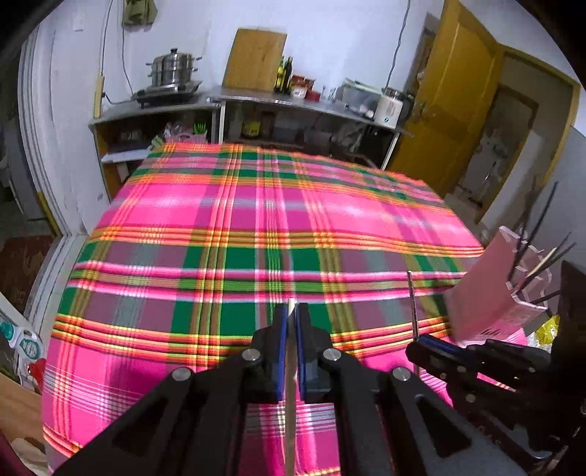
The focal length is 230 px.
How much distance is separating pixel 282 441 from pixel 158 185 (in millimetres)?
391

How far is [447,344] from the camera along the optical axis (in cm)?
12.7

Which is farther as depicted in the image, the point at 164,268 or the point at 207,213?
the point at 207,213

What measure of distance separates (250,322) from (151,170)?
13.70 inches

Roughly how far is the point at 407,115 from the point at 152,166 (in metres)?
1.342

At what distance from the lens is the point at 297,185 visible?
38.5 centimetres

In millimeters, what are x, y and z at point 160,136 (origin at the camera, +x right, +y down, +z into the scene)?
(-678, -604, 931)

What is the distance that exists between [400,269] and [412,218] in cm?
17.1

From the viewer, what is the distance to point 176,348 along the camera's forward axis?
17.2cm

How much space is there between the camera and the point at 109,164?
920mm

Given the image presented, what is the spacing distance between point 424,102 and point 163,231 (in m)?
1.577

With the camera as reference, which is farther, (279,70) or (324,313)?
(279,70)

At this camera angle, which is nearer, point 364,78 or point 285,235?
point 285,235

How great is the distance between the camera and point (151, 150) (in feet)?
3.167

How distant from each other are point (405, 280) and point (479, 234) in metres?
2.802

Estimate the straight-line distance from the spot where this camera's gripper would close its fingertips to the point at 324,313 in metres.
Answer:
0.109

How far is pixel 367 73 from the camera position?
115.0 cm

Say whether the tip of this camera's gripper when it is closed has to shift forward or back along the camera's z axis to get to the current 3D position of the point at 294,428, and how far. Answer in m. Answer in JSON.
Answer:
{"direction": "back", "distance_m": 0.039}

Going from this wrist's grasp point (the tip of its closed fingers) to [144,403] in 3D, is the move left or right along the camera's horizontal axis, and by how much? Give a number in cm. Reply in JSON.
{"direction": "left", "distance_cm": 4.5}

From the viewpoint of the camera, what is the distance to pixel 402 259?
0.307 meters

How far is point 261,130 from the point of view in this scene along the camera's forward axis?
4.226 ft

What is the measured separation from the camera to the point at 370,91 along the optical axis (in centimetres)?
105.8

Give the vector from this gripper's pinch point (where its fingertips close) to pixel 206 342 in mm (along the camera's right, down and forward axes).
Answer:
(-75, 48, 52)

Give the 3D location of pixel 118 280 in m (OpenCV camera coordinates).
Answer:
(-0.190, 0.032, 0.197)

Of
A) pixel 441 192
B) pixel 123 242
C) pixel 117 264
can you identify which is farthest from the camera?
pixel 441 192

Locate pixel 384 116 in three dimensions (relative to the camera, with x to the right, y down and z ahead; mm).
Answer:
(537, -764, 1023)

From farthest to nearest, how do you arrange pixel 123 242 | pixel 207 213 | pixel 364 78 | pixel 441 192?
pixel 441 192, pixel 364 78, pixel 207 213, pixel 123 242
